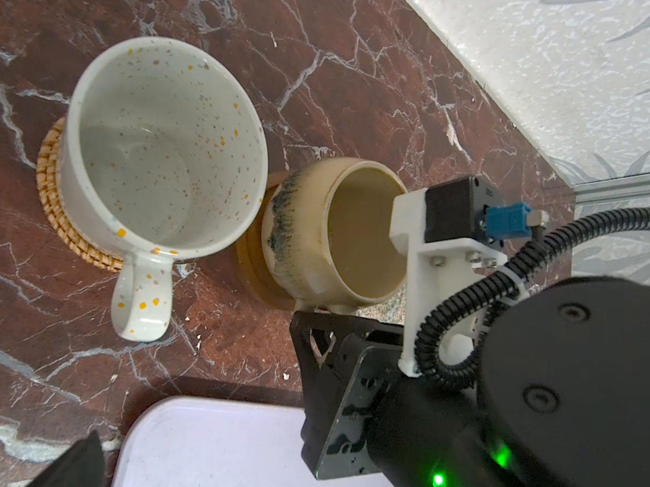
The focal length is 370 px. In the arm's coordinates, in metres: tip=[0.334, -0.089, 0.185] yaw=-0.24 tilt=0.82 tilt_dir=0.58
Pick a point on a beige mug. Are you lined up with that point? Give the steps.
Beige mug: at (310, 268)
Spot straight below the gripper: (114, 356)
Offset right in the picture ≈ 0.089 m
Offset up in the picture ≈ 0.052 m
Picture right, in the arm's axes = (cos(yaw), sin(yaw)) = (cos(-0.24), sin(-0.24)) = (0.971, -0.238)
Picture up, in the arm's axes = (-sin(yaw), cos(yaw)) = (0.238, 0.971)
Move = offset right × picture right + offset up × picture up = 0.089 × (0.971, -0.238) + 0.052 × (0.238, 0.971) = (0.099, 0.029) m
Target = tip + move = (0.334, -0.089) + (0.099, 0.029) = (0.433, -0.060) m
Distance to move = √(0.099² + 0.029²) = 0.103 m
Lined up (within 0.02 m)? 0.103 ≥ 0.02, so no
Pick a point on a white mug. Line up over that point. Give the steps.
White mug: at (164, 152)
Spot straight below the gripper: (114, 356)
Offset right in the picture ≈ 0.022 m
Offset up in the picture ≈ 0.124 m
Picture right, in the arm's axes = (cos(yaw), sin(yaw)) = (cos(-0.24), sin(-0.24)) = (0.971, -0.238)
Picture up, in the arm's axes = (-sin(yaw), cos(yaw)) = (0.238, 0.971)
Move = offset right × picture right + offset up × picture up = 0.022 × (0.971, -0.238) + 0.124 × (0.238, 0.971) = (0.051, 0.115) m
Target = tip + move = (0.334, -0.089) + (0.051, 0.115) = (0.385, 0.026) m
Distance to move = √(0.051² + 0.115²) = 0.126 m
Lined up before moving (within 0.02 m)? 0.126 ≥ 0.02, so no
